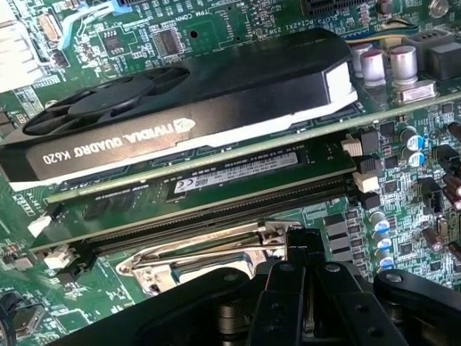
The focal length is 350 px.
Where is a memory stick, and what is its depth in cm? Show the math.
Pixel: (233, 177)
Edges: (31, 247), (355, 166)
Span in the image = sqrt((355 - 31)^2 + (247 - 166)^2) = 334 px
True span ≈ 13.1 cm
Depth = focal length * true span / span in the image = 350 * 13.1 / 334 = 13.7 cm
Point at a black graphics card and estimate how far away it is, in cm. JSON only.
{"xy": [183, 109], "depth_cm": 7.7}
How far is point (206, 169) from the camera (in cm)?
15.6
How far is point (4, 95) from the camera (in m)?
0.14
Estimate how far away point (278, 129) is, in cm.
8.1
